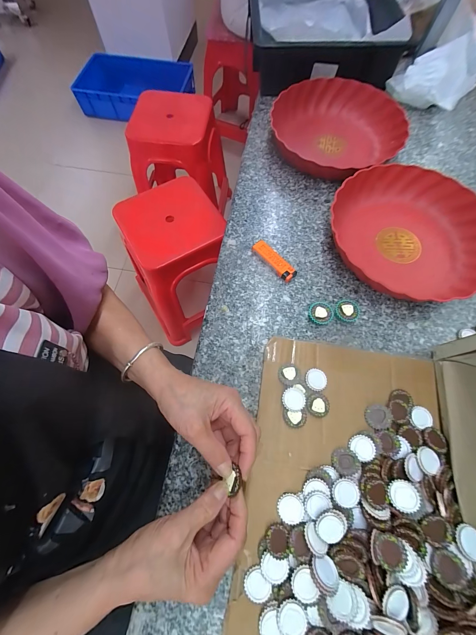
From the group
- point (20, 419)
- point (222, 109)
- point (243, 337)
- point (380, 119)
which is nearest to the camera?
point (20, 419)

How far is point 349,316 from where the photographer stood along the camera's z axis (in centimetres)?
35.7

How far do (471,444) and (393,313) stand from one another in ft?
0.582

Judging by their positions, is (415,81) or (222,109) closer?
(415,81)

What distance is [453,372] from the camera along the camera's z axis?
1.064 feet

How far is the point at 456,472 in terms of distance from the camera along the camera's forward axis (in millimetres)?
283

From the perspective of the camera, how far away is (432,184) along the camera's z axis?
1.386 feet

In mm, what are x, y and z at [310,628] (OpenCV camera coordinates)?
(68, 294, 244)

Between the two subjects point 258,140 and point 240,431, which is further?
point 258,140

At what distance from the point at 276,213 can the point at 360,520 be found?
435mm

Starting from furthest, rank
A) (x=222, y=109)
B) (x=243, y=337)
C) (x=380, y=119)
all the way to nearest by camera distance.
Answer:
(x=222, y=109), (x=380, y=119), (x=243, y=337)

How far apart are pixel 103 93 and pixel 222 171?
3.043 feet

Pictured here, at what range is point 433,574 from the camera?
0.785 feet

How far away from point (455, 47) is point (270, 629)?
0.963 meters

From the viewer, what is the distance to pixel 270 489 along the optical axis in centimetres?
29.1

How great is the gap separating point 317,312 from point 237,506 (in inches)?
9.56

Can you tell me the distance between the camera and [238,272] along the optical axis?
0.404 metres

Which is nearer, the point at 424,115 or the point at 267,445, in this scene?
the point at 267,445

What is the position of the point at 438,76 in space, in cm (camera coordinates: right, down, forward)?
(40.6, -48.7, 52.2)

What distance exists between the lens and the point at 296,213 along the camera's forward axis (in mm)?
446

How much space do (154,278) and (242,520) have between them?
0.668 m

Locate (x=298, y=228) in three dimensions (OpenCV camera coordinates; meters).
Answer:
(0.101, -0.150, 0.436)

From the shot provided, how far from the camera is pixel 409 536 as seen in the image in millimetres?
249
